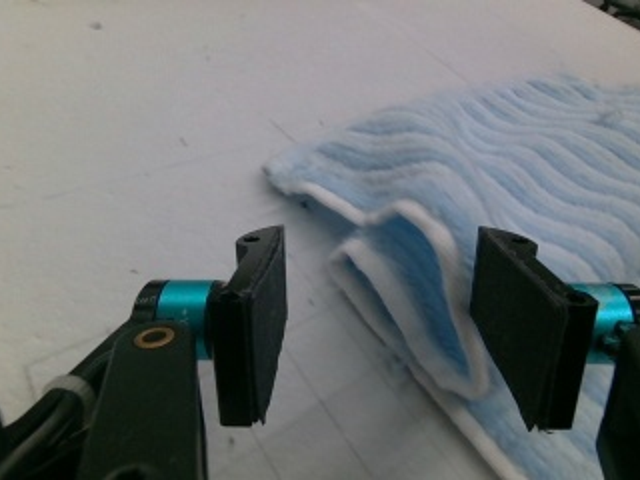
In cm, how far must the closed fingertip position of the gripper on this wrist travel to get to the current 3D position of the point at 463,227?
2.8

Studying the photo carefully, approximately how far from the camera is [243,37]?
0.252 m

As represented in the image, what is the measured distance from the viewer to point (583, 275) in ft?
0.510

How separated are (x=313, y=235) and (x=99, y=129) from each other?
0.096 m

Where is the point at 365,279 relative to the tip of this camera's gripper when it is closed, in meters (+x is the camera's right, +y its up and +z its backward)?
(0.001, -0.005, -0.030)

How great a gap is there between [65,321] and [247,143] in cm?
10.0

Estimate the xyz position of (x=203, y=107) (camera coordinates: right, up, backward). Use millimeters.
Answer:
(-53, 60, -198)

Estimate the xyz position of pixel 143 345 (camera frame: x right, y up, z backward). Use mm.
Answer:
(-27, -16, -67)

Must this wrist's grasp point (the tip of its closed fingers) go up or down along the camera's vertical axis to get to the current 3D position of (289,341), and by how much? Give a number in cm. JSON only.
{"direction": "down", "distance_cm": 2.3}

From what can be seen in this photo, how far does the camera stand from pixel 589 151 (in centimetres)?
20.4

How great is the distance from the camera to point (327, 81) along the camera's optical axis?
0.779ft

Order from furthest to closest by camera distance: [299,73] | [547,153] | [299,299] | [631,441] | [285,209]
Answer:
[299,73]
[547,153]
[285,209]
[299,299]
[631,441]

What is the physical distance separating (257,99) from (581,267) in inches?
6.27

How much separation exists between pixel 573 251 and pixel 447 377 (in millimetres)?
85

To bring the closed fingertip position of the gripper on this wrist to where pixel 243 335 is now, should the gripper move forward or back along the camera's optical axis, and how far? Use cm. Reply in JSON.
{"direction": "back", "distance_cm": 4.1}

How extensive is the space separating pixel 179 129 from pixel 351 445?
0.140 metres

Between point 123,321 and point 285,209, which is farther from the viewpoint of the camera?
point 285,209

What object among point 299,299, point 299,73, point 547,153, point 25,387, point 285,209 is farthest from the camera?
point 299,73

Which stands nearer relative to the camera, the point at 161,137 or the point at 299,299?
the point at 299,299

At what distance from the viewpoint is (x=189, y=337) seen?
0.069 metres

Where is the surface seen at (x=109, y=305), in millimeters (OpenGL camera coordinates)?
(-60, -19, -126)

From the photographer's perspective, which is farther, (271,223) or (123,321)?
(271,223)

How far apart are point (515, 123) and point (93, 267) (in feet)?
0.684

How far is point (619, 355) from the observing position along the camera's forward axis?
0.066m

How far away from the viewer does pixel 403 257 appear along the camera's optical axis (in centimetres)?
11.5

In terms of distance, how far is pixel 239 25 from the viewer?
26.0cm

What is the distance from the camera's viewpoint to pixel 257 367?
75mm
